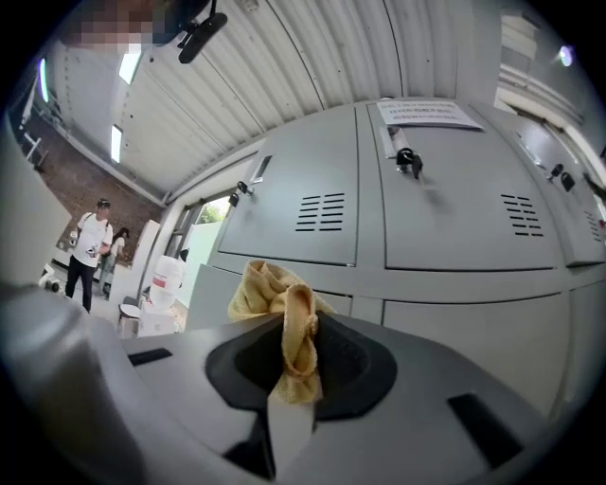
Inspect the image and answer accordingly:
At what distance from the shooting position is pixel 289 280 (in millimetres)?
120

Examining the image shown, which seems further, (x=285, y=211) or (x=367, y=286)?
(x=285, y=211)

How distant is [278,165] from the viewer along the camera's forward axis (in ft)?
0.983

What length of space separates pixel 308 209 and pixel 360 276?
11.9 centimetres

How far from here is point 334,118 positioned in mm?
299

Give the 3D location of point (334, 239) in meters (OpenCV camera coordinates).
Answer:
(0.037, -0.001, 0.171)

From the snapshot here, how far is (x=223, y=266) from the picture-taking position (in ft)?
0.779

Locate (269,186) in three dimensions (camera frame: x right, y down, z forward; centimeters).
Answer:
(-7.2, -11.1, 27.9)

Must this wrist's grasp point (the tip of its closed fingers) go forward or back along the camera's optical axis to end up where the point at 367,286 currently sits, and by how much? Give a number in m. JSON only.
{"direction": "forward", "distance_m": 0.026}

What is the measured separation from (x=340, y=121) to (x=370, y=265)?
0.345m

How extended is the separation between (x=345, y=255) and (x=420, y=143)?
0.755 feet

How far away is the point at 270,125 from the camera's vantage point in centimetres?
134.5

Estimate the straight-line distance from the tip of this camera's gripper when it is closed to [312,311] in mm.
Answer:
20

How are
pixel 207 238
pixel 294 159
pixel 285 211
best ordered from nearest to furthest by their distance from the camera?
pixel 285 211, pixel 294 159, pixel 207 238

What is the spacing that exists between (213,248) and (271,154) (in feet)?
0.907

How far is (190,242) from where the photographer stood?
84.87 inches

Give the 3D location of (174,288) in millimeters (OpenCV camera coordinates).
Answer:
(-1247, 467, 1052)

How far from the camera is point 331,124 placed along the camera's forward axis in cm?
29.0

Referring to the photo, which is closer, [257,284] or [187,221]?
[257,284]

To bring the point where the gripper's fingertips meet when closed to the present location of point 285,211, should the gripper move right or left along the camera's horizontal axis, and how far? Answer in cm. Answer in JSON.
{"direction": "left", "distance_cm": 2.4}

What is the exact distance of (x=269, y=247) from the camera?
0.209m

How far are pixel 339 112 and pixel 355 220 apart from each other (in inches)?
14.03

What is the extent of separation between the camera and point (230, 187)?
2043 millimetres

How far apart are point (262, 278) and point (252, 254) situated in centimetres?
11.3

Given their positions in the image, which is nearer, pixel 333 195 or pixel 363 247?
pixel 363 247

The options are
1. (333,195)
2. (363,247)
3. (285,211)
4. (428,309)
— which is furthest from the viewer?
(285,211)

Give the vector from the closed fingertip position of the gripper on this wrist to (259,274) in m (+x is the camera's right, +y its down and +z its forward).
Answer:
(-0.031, -0.023, 0.011)
